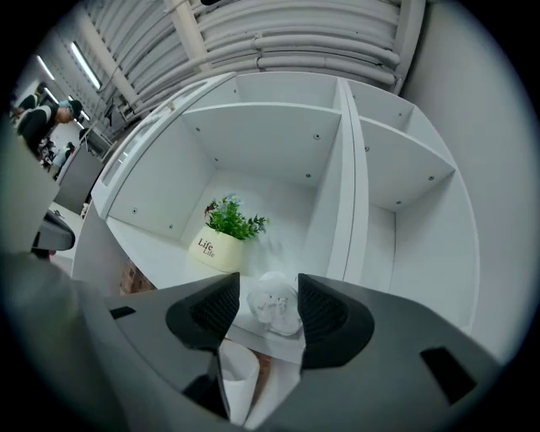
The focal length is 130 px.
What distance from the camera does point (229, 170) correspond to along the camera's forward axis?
0.445 m

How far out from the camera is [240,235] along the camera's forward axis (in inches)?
11.27

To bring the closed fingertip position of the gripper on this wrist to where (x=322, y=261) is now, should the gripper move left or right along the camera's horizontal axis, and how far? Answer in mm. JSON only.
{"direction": "right", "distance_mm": 52}

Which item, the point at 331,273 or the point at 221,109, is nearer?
the point at 331,273

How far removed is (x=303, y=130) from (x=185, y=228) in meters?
0.444

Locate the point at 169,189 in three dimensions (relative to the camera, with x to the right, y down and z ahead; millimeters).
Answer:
(-280, -69, 301)

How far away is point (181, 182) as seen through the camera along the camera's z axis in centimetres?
33.6

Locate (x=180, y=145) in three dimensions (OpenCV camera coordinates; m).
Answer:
(-0.249, -0.192, 0.289)

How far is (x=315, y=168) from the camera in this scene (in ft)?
1.004

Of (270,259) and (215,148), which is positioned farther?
(215,148)

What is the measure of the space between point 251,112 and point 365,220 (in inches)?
10.70

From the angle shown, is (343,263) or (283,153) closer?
(343,263)

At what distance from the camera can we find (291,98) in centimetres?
39.0

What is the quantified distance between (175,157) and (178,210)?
0.159m

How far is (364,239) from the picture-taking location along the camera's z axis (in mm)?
96

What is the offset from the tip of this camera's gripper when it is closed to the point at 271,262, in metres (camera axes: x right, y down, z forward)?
(0.013, 0.075, 0.215)

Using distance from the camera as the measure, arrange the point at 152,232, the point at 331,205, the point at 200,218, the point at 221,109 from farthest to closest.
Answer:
the point at 200,218 > the point at 152,232 > the point at 221,109 > the point at 331,205

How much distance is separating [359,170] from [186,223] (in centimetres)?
47.5

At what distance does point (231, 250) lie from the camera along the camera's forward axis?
0.859 feet

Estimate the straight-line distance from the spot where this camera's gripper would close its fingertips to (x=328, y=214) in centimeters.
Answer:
10.0

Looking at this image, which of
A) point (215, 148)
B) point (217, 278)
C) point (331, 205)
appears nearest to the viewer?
point (217, 278)

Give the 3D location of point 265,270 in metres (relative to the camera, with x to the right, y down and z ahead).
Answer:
(-0.010, 0.147, 0.316)

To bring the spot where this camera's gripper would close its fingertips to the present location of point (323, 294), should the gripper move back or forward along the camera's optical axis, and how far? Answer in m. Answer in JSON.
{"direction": "back", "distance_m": 0.041}

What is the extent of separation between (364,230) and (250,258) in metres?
0.288

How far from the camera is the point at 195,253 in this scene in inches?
9.68

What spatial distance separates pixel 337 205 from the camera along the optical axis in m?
0.116

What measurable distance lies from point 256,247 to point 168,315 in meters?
0.309
